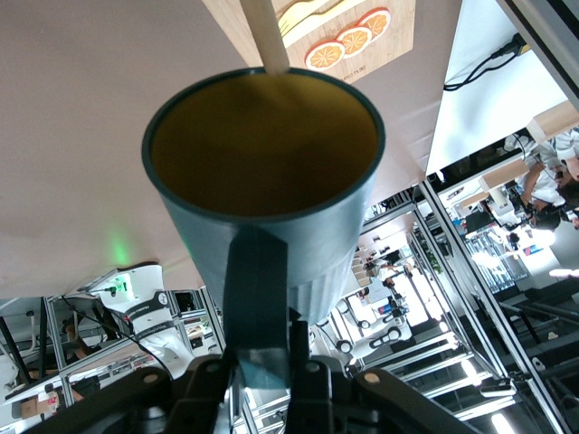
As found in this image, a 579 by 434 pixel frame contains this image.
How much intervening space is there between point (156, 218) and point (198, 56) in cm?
47.0

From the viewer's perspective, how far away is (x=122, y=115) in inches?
18.45

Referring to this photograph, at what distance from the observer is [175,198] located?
0.331ft

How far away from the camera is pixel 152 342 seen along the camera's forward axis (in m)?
1.018

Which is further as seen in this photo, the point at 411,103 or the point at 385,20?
the point at 411,103

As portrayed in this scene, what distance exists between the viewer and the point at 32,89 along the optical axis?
38.1 centimetres

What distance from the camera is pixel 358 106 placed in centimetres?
12.1

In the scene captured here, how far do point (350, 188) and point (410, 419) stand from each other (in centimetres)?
6.4

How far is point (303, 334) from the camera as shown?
0.477 ft

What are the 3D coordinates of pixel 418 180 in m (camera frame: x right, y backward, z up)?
(0.552, -1.532, 0.177)

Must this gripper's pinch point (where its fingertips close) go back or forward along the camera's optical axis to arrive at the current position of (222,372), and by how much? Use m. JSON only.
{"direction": "back", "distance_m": 0.048}

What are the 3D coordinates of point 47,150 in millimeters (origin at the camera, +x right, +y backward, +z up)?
(-332, -471, 96)

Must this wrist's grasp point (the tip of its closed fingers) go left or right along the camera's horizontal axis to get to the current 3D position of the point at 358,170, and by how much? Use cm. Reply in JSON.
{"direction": "right", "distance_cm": 3.6}

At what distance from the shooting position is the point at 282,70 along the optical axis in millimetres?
129

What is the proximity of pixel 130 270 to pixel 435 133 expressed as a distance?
100.9 cm

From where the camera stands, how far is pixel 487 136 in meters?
1.347

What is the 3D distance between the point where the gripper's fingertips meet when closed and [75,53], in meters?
0.377

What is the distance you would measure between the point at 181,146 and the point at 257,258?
0.196 ft

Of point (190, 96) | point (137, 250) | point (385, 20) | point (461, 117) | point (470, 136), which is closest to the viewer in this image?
point (190, 96)

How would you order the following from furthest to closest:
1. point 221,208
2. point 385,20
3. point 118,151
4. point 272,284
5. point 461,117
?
point 461,117 > point 118,151 > point 385,20 > point 221,208 > point 272,284

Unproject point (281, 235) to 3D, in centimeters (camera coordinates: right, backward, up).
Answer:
(-0.3, -10.0, -0.4)

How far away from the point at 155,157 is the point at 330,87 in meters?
0.067

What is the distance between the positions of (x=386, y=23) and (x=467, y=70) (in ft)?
1.233

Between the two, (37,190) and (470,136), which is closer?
(37,190)

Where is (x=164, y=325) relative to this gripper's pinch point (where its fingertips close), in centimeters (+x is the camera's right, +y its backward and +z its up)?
(-37.0, -87.1, -25.0)

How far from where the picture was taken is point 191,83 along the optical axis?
1.534 ft

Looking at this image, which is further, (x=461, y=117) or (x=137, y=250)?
(x=461, y=117)
